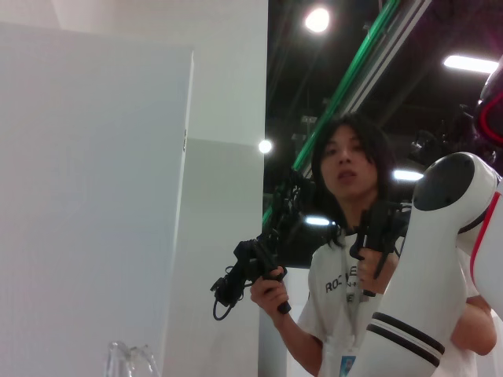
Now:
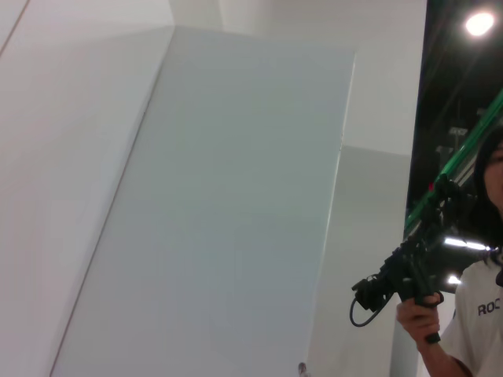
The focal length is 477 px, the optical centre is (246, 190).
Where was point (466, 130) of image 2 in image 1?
[316, 118]
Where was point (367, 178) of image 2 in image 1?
[226, 171]
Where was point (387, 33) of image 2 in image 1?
[234, 29]
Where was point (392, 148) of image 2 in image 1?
[247, 140]
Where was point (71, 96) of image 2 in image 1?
out of view
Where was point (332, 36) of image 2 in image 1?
[181, 31]
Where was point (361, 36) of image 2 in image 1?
[210, 32]
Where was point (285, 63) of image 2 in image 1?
[122, 64]
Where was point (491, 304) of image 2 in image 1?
[335, 281]
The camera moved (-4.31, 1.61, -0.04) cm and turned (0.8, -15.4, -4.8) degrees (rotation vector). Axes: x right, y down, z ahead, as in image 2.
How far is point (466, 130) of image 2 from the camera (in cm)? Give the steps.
In image 1: (316, 118)
Lens distortion: small
Corrected for the turn = (316, 118) rotated by (-0.8, 15.4, 4.8) degrees = (462, 131)
Parallax in x = 462 - 466 = -4 px, too small to triangulate
Depth by eye ~ 700.0 cm
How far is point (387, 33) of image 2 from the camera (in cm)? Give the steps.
In image 1: (234, 29)
Lens distortion: small
Corrected for the turn = (234, 29) rotated by (-0.8, 15.4, 4.8) degrees = (378, 36)
Parallax in x = 378 - 387 = -9 px, too small to triangulate
Depth by eye ~ 268.6 cm
